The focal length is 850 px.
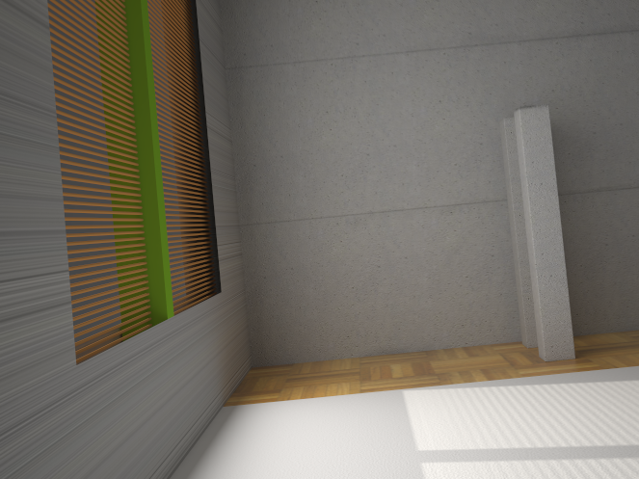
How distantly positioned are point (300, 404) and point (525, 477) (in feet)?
6.61

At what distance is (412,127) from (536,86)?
1013 millimetres

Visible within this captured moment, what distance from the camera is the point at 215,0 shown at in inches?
251

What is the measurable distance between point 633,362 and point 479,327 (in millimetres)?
1490

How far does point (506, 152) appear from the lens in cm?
618

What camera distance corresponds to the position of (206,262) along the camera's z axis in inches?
250

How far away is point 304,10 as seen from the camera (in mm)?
6553

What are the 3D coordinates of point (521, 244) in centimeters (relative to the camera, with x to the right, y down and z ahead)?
(148, 4, 616)

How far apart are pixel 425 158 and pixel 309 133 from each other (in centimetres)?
92

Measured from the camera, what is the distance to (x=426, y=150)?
6.53 meters

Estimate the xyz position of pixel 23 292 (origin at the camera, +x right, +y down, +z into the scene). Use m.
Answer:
(-0.80, 0.14, 2.37)

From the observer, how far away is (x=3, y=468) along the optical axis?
2170 millimetres

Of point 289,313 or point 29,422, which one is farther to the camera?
point 289,313

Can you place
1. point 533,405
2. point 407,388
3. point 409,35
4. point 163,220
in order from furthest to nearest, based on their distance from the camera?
point 409,35, point 407,388, point 533,405, point 163,220

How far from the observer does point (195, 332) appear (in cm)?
460

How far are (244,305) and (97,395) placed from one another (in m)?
3.58

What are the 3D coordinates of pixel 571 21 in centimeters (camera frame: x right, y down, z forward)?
(196, -169, 646)

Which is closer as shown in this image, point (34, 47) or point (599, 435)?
point (34, 47)

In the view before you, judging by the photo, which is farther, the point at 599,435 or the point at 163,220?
the point at 163,220

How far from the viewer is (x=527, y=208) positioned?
562 cm

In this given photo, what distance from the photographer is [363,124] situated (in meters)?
6.55

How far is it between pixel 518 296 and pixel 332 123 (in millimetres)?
1922

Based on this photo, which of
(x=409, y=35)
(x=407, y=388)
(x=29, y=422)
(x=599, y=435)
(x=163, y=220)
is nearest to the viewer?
(x=29, y=422)
